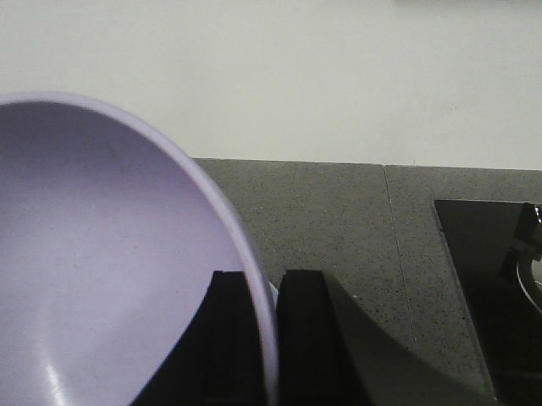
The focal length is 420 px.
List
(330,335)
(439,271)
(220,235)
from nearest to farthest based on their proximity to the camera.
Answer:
(330,335) → (220,235) → (439,271)

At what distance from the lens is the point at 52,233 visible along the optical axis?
15.8 centimetres

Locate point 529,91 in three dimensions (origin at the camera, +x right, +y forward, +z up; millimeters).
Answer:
(368, 601, 138)

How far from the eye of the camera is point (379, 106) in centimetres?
64.3

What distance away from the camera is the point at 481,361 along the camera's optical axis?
0.381 meters

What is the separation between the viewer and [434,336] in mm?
408

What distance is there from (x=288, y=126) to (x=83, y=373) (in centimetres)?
56.1

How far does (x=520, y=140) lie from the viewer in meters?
0.640

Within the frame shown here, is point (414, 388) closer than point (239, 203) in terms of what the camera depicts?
Yes

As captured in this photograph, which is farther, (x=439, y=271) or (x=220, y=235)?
(x=439, y=271)

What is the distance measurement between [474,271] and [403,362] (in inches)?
17.69

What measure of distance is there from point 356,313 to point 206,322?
0.033 metres

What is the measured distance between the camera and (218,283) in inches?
4.11

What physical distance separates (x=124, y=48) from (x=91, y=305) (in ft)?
1.905

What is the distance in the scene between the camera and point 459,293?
17.77 inches

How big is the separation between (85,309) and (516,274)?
18.03 inches

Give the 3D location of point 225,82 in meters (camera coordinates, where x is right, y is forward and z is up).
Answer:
(-0.070, 0.659, 0.167)

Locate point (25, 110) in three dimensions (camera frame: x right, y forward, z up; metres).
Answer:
(-0.069, 0.119, 0.022)

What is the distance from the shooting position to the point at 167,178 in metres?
0.136

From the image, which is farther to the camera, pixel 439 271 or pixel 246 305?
pixel 439 271

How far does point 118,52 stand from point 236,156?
247mm

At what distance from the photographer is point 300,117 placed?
67.2 cm

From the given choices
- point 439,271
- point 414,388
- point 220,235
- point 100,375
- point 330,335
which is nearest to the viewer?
point 414,388
